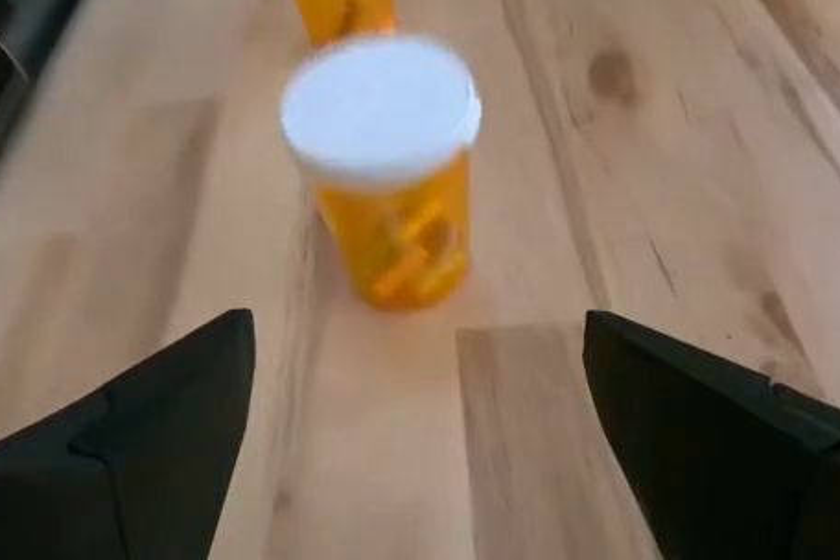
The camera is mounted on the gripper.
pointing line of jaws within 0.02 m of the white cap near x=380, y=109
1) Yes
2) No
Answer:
2) No
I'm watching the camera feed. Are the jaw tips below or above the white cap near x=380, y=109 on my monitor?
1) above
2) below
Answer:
2) below
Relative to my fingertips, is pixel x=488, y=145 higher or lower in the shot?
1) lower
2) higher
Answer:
2) higher
